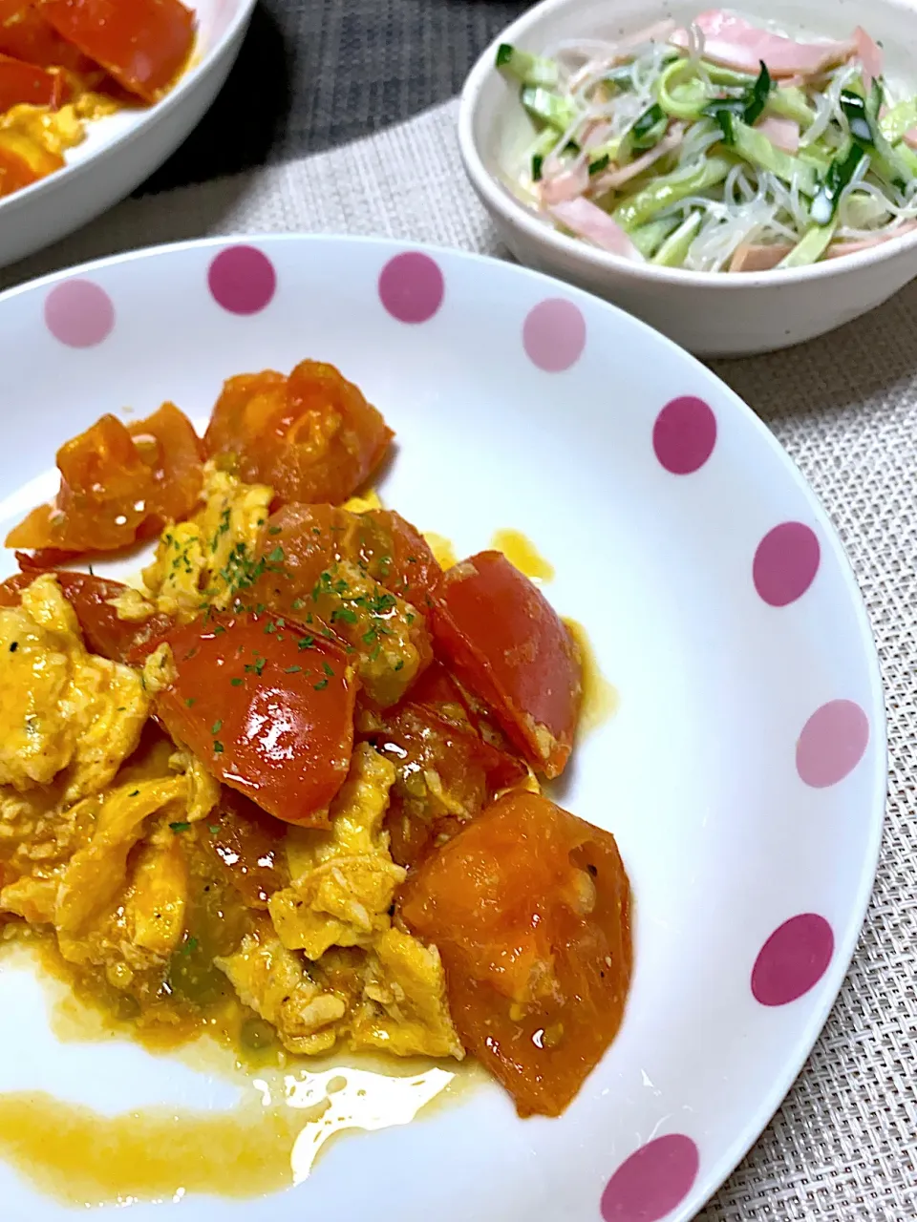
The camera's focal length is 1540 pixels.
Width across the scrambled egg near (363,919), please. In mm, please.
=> roughly 28 mm
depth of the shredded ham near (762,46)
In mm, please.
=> roughly 323 mm
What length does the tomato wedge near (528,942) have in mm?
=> roughly 49 mm
